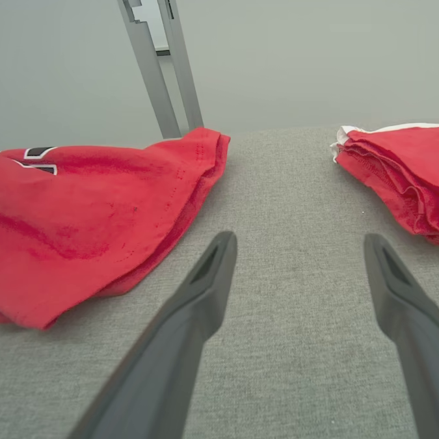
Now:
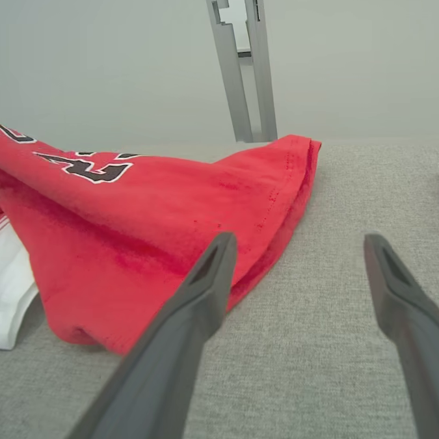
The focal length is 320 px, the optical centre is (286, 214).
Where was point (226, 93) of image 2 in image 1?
[148, 92]
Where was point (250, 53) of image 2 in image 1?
[169, 51]
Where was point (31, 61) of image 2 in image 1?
out of view
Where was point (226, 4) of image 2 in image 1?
[138, 3]
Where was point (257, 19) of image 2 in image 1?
[171, 16]
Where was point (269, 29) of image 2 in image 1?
[185, 27]
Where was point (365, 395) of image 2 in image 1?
[242, 341]
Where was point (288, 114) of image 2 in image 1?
[214, 110]
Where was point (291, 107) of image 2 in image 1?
[216, 103]
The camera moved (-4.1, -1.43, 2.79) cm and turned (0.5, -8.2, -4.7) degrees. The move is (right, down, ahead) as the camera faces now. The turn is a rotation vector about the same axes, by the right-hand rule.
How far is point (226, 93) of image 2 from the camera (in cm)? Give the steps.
In image 1: (148, 92)
Lens distortion: small
Corrected for the turn = (148, 92) rotated by (-0.5, 8.2, 4.7) degrees = (209, 92)
Shift in x = 209 - 226 = -17 px
Pixels from centre = 209 - 286 = -77 px
Depth = (focal length × move right - pixels from centre × move ahead) / shift = (320 × (-4.1) - (-77) × 2.79) / (-17) = (-1312 - (-214.83)) / (-17) = -1097.17 / (-17) = 64.5 cm
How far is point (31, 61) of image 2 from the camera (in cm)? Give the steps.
In image 1: out of view, so can't triangulate
Depth ≈ 64.2 cm
